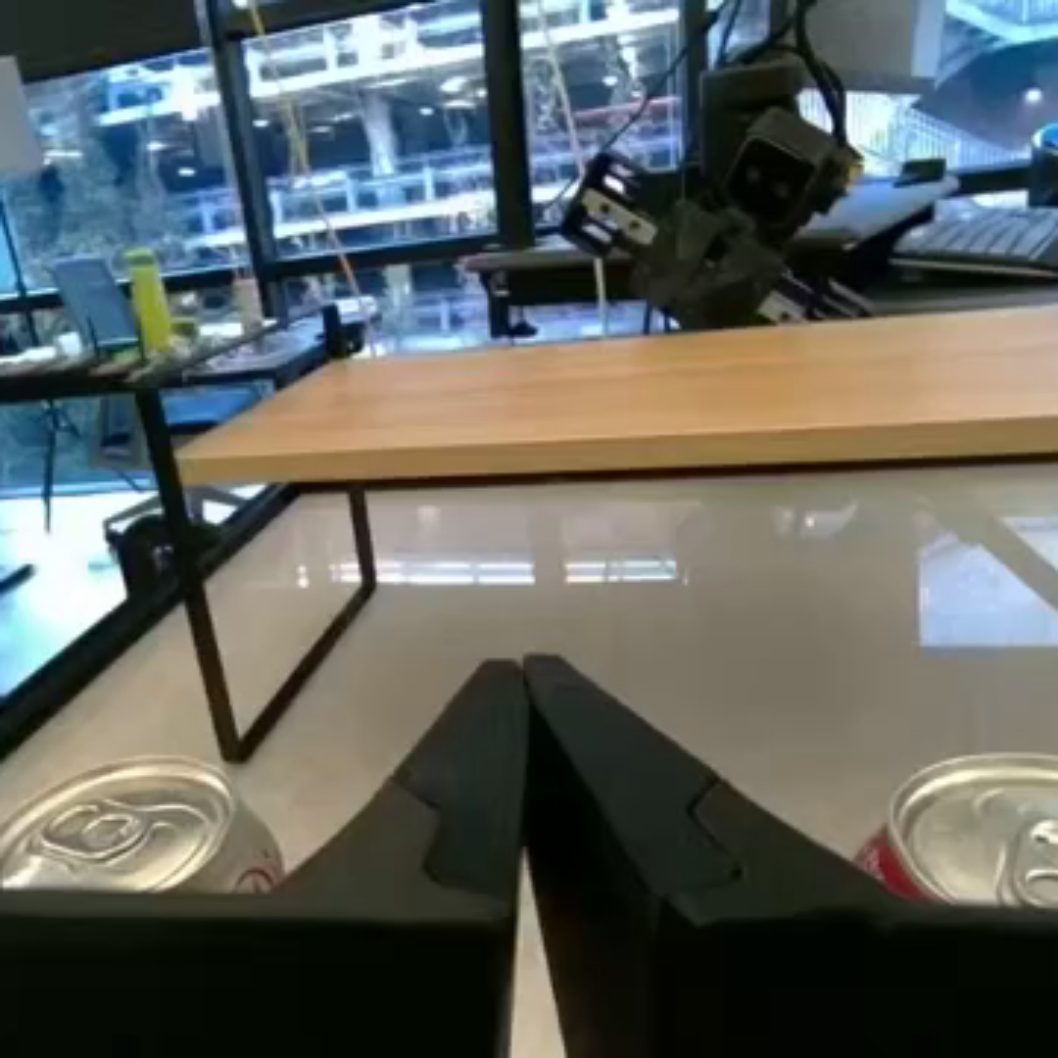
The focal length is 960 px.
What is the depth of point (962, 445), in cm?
29.6
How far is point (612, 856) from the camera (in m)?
0.064
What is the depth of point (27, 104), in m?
3.196
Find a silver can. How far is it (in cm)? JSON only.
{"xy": [142, 827], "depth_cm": 19.2}
